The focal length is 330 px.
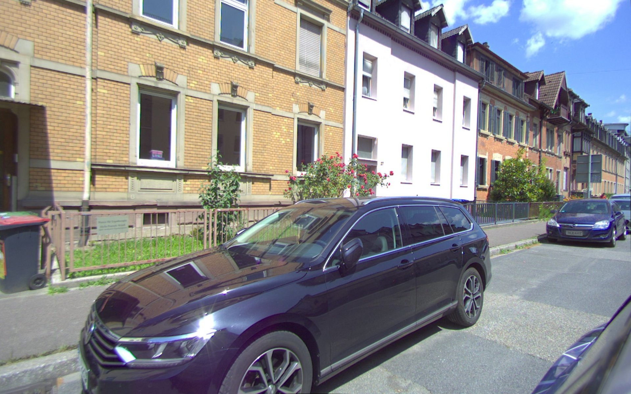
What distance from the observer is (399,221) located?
326cm

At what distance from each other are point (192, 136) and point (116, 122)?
1.72 meters

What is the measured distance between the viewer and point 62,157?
690 centimetres

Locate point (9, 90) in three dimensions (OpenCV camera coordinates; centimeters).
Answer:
(-595, -195, 643)

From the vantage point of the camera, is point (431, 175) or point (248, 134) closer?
point (248, 134)

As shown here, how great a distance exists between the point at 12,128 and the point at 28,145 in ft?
1.43

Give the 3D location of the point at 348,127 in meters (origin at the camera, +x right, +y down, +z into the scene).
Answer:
(1.39, -2.34, 12.08)

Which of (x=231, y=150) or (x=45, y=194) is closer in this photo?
(x=45, y=194)

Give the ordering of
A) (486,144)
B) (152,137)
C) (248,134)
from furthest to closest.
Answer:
1. (486,144)
2. (152,137)
3. (248,134)

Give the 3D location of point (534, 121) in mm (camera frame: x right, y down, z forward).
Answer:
(17137, -5289, 25043)

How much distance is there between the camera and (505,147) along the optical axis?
21620 millimetres

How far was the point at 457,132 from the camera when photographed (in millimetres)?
17217

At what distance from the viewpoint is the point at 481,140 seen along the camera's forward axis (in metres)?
19.4

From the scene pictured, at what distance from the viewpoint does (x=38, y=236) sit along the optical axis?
14.2 ft

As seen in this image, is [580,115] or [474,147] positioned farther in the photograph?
[580,115]

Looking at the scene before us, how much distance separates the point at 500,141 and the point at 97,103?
71.9 ft

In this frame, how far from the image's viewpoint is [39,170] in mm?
6649

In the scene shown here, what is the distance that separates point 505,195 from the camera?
1998cm

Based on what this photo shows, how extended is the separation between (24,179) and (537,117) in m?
30.2

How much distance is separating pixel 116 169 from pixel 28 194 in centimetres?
162

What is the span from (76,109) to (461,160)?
1677cm

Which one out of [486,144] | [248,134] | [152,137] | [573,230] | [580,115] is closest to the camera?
[248,134]

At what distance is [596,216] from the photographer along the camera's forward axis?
1014cm
